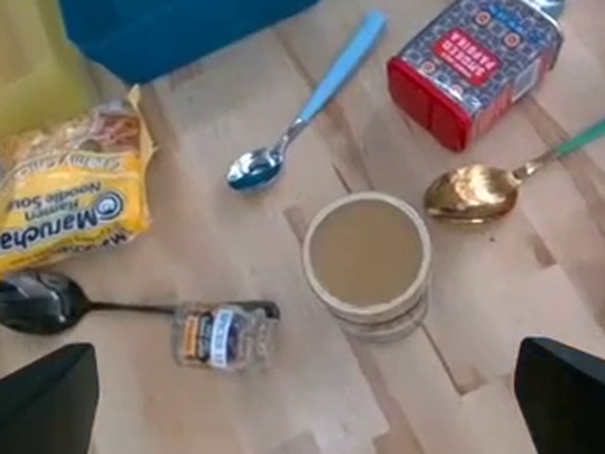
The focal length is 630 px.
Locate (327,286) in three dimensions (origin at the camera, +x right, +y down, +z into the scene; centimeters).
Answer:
(1.1, 2.7, 28.7)

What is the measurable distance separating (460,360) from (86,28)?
0.34 m

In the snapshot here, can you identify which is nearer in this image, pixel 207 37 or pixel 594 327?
pixel 594 327

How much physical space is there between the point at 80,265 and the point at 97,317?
0.04 meters

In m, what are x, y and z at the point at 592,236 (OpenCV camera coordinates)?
(0.169, 0.006, 0.379)

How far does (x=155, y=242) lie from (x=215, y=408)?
123 millimetres

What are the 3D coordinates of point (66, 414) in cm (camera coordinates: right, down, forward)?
(-3.5, 2.8, 8.9)

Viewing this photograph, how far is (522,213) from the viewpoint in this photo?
0.39m

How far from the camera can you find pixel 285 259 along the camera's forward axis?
41.1cm

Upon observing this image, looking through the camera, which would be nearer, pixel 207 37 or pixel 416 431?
pixel 416 431

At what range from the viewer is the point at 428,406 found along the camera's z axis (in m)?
0.37

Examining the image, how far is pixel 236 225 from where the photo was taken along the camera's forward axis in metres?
0.43

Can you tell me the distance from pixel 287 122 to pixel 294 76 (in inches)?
1.42

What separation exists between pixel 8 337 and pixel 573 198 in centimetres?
38.6

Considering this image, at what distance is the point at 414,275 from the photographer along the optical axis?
0.919 ft

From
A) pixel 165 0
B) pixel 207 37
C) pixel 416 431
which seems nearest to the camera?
pixel 416 431

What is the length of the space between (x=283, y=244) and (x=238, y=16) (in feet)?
0.54

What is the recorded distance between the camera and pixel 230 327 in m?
0.36

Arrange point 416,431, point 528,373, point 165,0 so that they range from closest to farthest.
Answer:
point 528,373, point 416,431, point 165,0

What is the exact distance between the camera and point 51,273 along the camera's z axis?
16.71 inches

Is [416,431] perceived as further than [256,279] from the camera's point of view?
No

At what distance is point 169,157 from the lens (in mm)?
453

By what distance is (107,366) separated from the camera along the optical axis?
0.41m
